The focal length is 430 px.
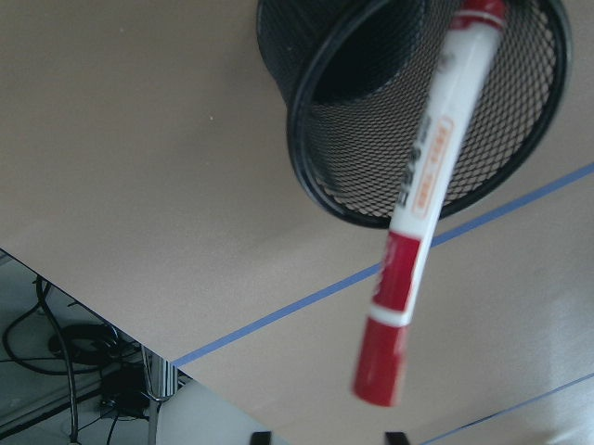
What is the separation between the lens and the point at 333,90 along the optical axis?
0.760 ft

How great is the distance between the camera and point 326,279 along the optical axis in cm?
33.7

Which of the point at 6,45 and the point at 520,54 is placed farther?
the point at 6,45

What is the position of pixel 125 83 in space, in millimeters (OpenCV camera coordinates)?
(-84, -69, 211)

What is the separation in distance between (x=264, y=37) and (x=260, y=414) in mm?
391

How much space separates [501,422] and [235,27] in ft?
2.14

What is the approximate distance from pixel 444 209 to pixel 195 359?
0.28 metres

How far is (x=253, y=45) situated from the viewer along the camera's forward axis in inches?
8.31

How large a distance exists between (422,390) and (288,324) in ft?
0.76

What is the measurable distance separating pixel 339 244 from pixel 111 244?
0.15 metres

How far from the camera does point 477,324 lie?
1.399 ft

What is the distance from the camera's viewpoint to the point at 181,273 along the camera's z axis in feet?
0.99

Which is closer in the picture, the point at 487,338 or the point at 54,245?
the point at 54,245

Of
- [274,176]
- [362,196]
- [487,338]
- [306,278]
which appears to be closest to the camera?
[362,196]

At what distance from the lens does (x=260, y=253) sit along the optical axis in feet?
1.00

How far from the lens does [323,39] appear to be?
112 millimetres

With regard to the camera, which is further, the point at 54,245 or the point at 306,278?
the point at 306,278

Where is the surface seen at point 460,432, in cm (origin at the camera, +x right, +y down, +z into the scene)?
(23.4, 29.8, 61.4)

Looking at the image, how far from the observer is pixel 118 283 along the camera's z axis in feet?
0.97

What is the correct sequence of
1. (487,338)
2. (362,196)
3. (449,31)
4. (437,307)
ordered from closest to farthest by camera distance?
(449,31), (362,196), (437,307), (487,338)

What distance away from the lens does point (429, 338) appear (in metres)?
0.43

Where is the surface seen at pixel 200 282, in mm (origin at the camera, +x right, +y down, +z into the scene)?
(-70, 42, 311)

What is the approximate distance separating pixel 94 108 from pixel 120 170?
0.04m
